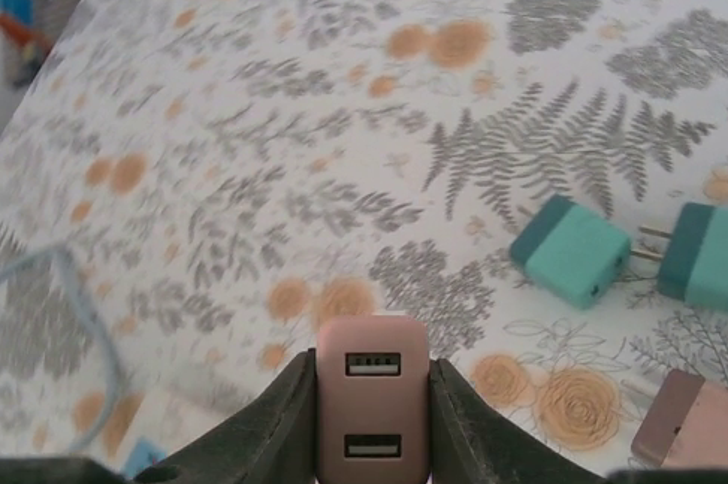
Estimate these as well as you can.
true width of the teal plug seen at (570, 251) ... 0.048 m
